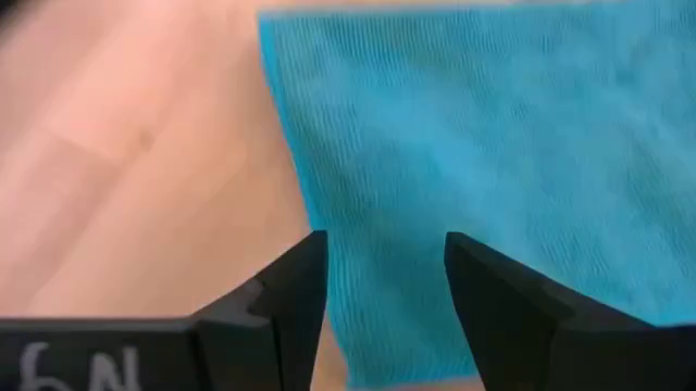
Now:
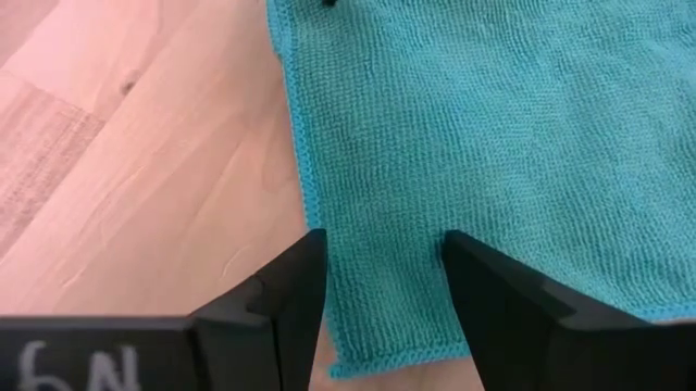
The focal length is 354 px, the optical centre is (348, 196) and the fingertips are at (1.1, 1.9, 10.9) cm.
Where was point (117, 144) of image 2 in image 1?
[139, 194]
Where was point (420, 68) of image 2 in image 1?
[398, 116]
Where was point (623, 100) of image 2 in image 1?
[578, 139]
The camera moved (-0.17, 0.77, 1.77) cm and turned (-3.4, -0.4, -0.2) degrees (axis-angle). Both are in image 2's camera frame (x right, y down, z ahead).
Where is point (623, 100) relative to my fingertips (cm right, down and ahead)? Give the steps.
Same point in image 1: (578, 139)
Lens distortion: small
Corrected for the turn = (578, 139) rotated by (3.4, 0.4, 0.2) degrees = (584, 118)
Shift in x = 584 - 623 = -39 px
Pixels from centre = 584 - 348 = 236 px
Depth = (focal length * move right - pixels from centre * move ahead) / shift = (354 * (-0.17) - 236 * 1.77) / (-39) = (-60.18 - 417.72) / (-39) = -477.9 / (-39) = 12.3 cm
Right of the camera ~ 9.7 cm
Down from the camera ~ -3.4 cm
From the fingertips = (right, down, depth) - fingertips = (9.7, -3.4, 12.3) - (1.1, 1.9, 10.9) = (8.6, -5.3, 1.4) cm
If I closed now, would that point be between the fingertips? no
